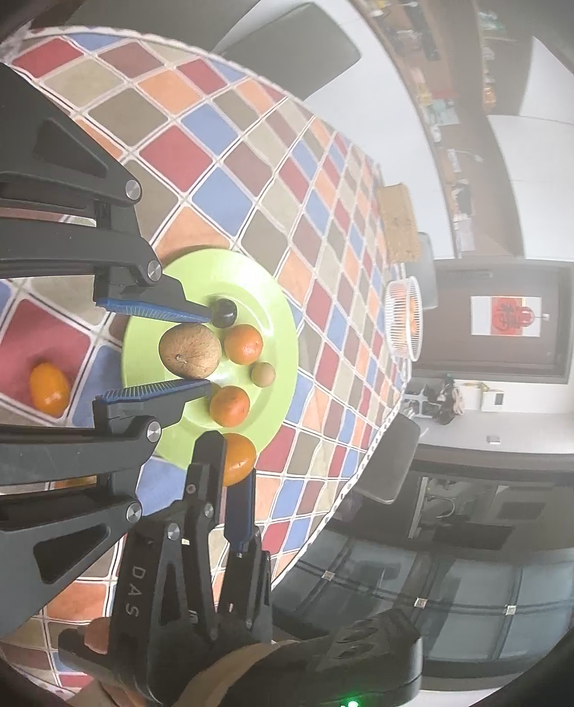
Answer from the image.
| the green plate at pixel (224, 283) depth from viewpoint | 25.6 cm |
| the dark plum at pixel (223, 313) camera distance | 24.2 cm |
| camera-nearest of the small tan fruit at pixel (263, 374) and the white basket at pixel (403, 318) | the small tan fruit |
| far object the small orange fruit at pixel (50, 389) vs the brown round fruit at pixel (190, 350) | the small orange fruit |
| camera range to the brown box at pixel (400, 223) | 69.3 cm |
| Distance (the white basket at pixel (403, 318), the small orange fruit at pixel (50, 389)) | 76.0 cm |
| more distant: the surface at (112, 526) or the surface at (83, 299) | the surface at (83, 299) |
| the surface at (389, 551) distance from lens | 102.1 cm |
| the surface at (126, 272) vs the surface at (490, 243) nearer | the surface at (126, 272) |
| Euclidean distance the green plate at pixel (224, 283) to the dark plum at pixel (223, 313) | 3.4 cm |
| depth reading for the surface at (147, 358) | 19.6 cm |
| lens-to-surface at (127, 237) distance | 6.5 cm |
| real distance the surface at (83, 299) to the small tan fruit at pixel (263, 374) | 19.2 cm |
